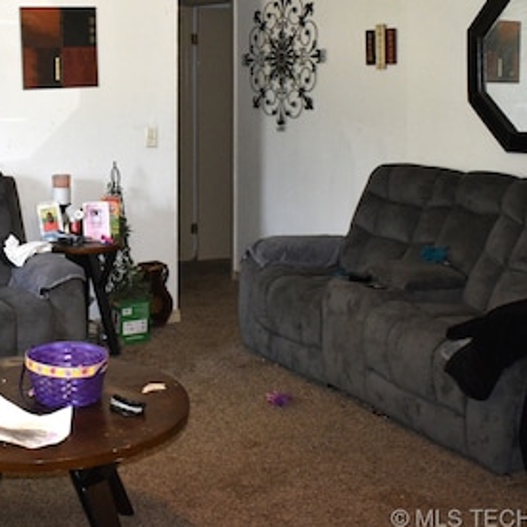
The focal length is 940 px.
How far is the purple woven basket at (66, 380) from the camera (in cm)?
281.2
